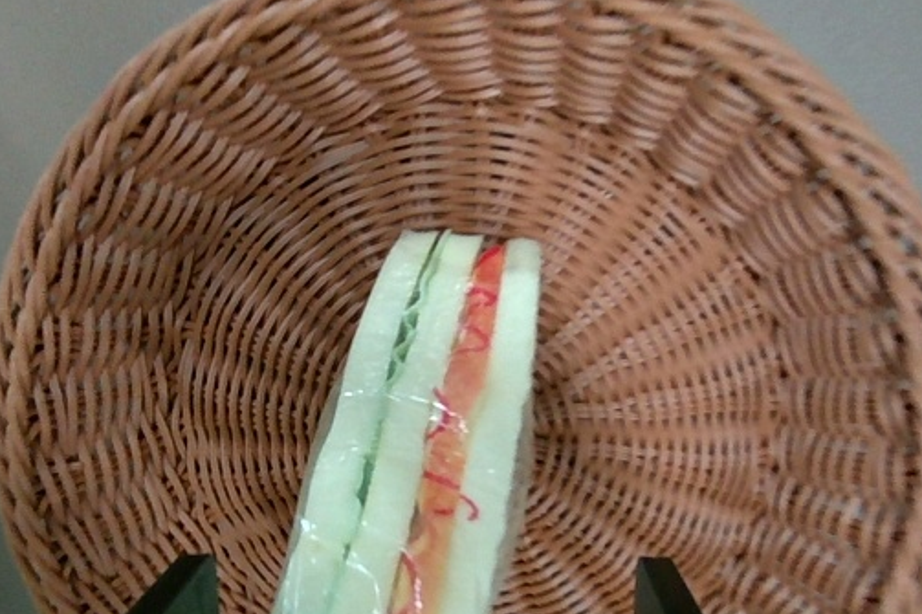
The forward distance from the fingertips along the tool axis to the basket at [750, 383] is 8.4cm.
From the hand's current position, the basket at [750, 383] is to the right.
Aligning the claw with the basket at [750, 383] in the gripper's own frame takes 10.3cm to the right and 2.4cm up.
